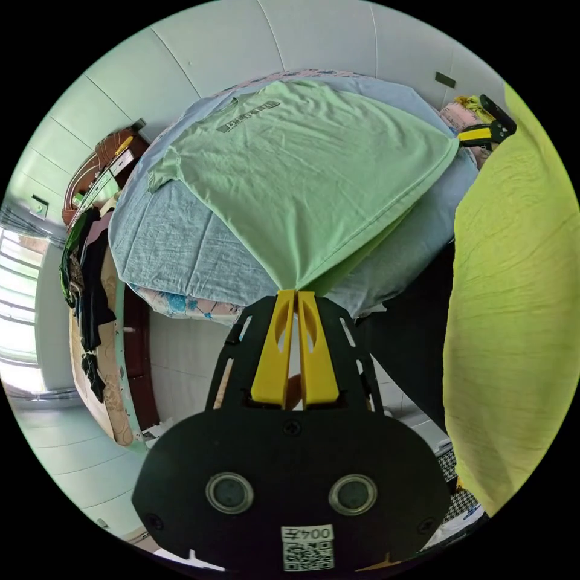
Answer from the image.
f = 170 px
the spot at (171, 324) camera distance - 195.6 centimetres
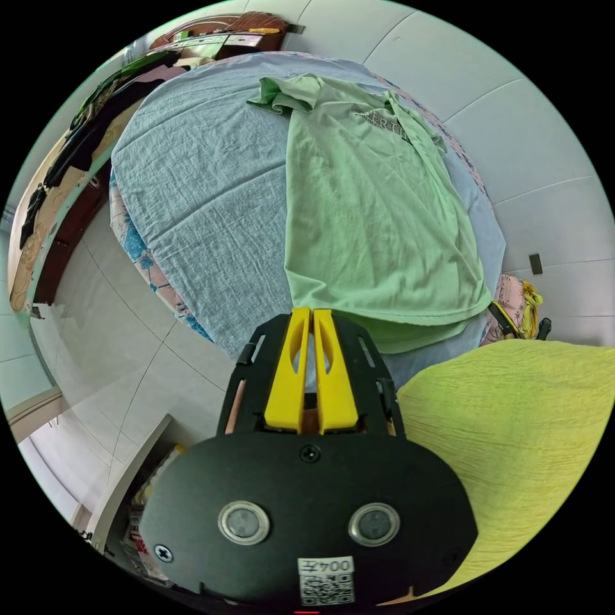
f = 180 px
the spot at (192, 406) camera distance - 148.8 centimetres
